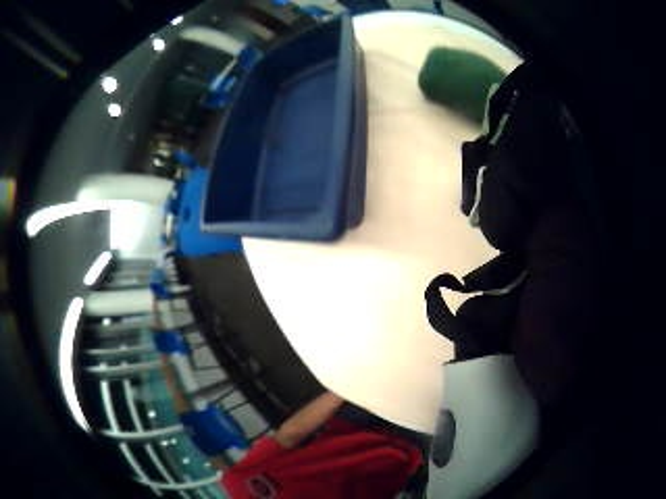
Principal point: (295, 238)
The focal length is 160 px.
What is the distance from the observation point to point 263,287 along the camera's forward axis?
0.926ft

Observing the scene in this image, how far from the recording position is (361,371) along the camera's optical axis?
0.525 feet

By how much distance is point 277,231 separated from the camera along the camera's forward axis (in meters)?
0.120

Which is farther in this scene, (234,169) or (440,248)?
(234,169)

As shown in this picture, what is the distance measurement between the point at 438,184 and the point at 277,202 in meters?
0.215

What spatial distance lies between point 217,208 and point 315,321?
22.6 cm

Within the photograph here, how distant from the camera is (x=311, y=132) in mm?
219

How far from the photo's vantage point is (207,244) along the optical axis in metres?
0.624

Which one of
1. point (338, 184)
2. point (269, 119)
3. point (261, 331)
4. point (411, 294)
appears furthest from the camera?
point (261, 331)

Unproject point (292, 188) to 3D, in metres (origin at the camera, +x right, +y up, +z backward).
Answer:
(-0.005, 0.077, -0.236)

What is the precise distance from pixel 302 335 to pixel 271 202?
0.714ft

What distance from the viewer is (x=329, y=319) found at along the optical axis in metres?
0.196

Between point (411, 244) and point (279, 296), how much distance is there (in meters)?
0.203

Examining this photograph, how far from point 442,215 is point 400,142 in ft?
0.315

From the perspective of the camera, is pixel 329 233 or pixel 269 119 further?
pixel 269 119

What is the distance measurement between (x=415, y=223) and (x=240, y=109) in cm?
33.6

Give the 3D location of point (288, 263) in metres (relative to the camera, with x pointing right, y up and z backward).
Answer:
(-0.012, -0.037, -0.246)

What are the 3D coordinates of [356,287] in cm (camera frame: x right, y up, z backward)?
(7.1, -5.7, -17.6)

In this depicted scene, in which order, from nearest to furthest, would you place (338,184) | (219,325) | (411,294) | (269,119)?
(338,184), (411,294), (269,119), (219,325)

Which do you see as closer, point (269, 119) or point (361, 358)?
point (361, 358)

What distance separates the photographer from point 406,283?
0.141 meters

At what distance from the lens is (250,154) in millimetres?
269

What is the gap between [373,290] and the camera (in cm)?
16.4
